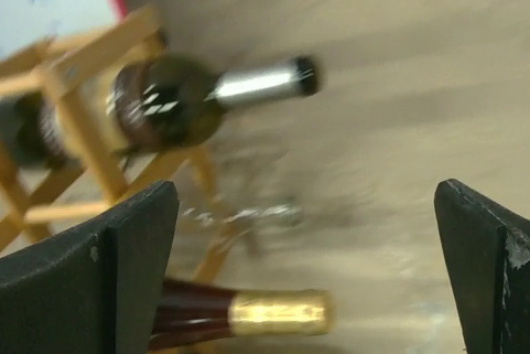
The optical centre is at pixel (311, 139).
Q1. Taking the point where the gripper's fingers meet when closed as the origin, give the x, y, z location of the bottle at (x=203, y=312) in millimeters along the camera axes, x forward, y left, z up.
A1. (166, 70, -99)

